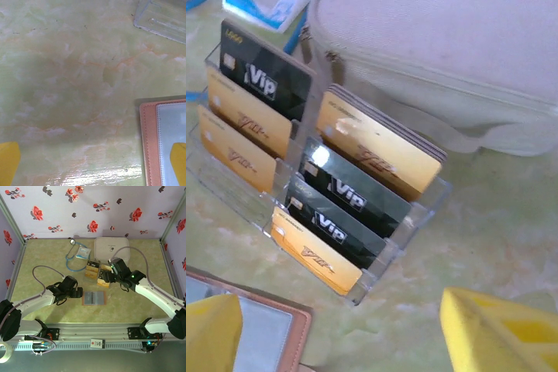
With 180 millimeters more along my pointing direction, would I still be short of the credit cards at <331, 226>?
Nope.
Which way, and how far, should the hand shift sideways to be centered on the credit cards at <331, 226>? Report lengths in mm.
Left: 4 millimeters.
